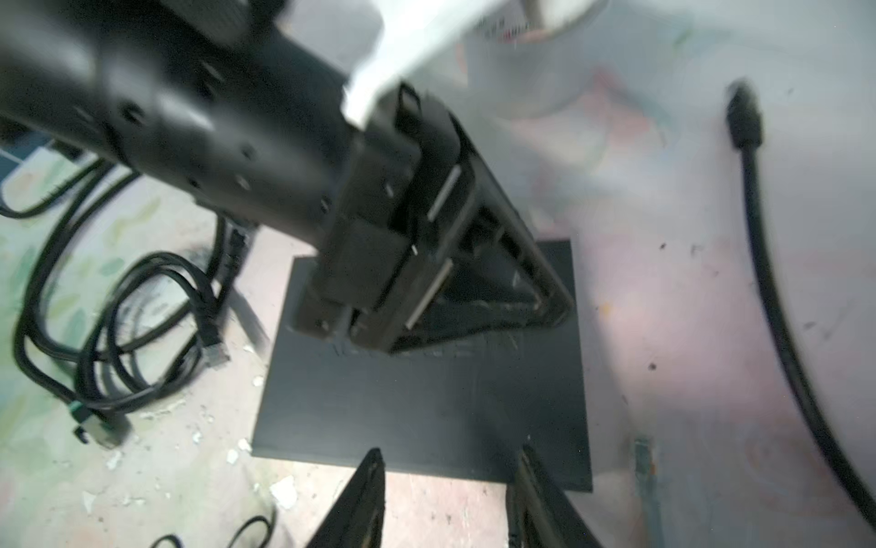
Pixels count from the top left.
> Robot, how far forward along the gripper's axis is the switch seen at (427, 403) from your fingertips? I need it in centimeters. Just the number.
5.4
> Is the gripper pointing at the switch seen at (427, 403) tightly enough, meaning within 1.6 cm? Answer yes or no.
no
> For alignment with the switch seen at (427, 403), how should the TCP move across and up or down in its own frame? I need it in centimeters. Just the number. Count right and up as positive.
[-0.8, -3.3]
